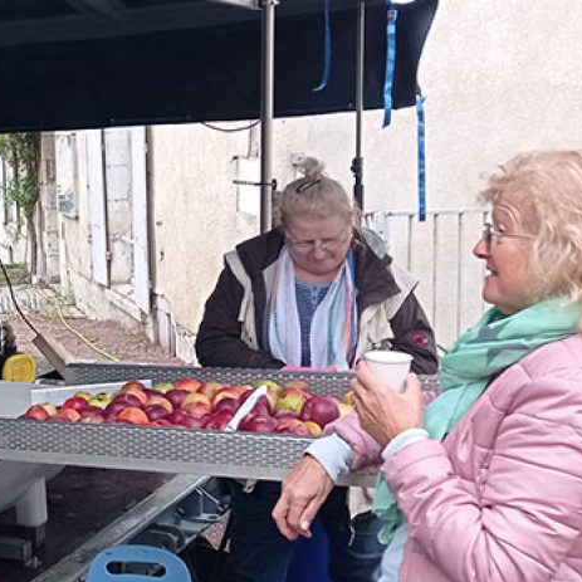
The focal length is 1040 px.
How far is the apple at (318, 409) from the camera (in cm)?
245.9
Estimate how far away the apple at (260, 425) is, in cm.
228.1
